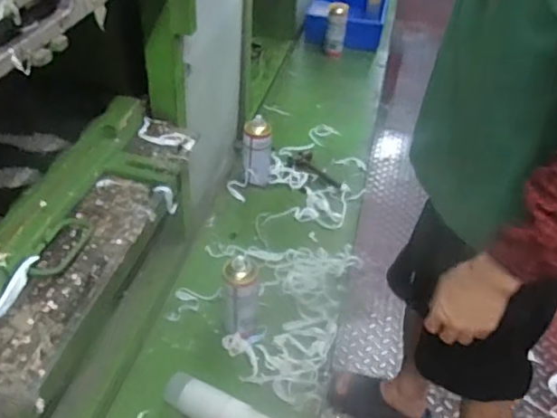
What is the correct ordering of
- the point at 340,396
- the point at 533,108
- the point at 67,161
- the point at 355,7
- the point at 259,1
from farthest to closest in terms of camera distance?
the point at 355,7 → the point at 259,1 → the point at 340,396 → the point at 67,161 → the point at 533,108

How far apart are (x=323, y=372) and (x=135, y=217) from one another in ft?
1.385

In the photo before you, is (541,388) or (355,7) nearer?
(541,388)

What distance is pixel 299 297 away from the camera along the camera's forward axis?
1.090 meters

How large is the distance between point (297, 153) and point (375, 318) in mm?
501

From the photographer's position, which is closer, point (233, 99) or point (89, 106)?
point (89, 106)

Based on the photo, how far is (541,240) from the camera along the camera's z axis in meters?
0.600

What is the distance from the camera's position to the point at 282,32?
6.667 ft

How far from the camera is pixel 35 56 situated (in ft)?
1.581

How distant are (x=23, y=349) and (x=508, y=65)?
66.7 cm

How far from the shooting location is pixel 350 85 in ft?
6.440

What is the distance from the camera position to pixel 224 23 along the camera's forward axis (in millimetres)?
1268

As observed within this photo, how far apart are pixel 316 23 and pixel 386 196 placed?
0.683m

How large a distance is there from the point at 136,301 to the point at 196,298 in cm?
11.5

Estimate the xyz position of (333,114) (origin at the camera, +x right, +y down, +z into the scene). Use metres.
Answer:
(0.168, -0.291, 1.742)

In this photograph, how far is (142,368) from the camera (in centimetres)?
94.6

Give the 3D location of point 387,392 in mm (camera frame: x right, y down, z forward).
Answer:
(250, 422, 1309)

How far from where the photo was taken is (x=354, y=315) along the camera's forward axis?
1.560 meters

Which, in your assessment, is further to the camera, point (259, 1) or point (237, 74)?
point (259, 1)

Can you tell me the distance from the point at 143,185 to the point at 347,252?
0.492 meters

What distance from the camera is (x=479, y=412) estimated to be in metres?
1.065

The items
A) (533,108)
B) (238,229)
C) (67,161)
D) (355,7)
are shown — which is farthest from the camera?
(355,7)

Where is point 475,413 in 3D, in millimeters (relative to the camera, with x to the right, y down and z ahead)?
(366, 382, 1066)
